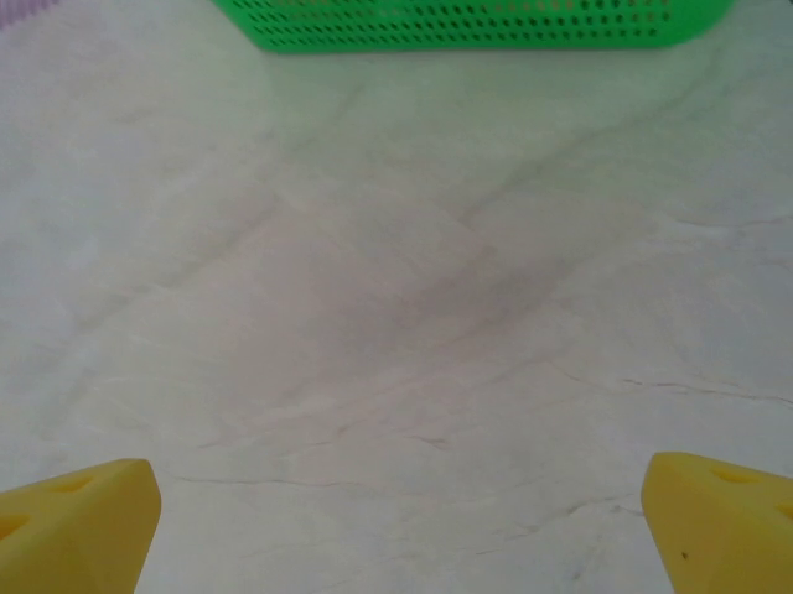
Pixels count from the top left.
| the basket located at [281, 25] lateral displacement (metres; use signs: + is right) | -0.073 |
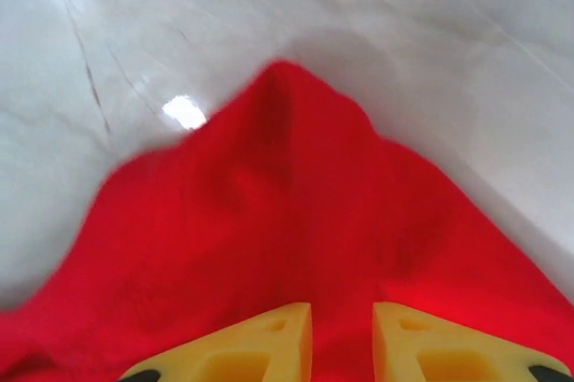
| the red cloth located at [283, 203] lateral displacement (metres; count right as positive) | -0.015 |
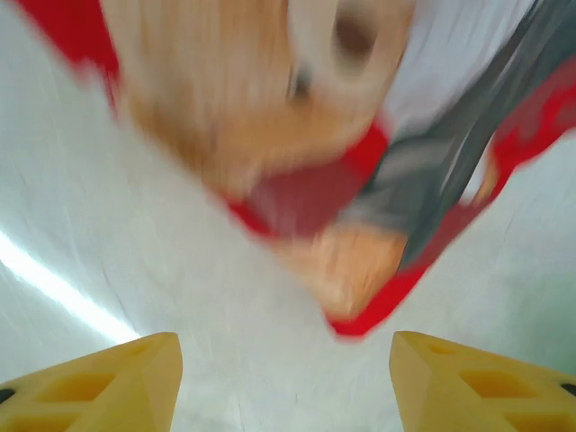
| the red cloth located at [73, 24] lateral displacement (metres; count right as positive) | -0.070 |
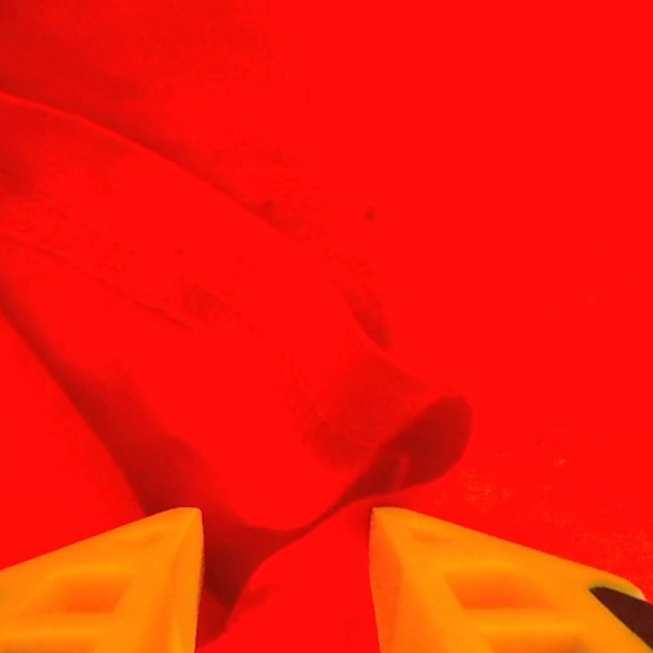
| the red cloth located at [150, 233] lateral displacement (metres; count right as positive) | -0.023 |
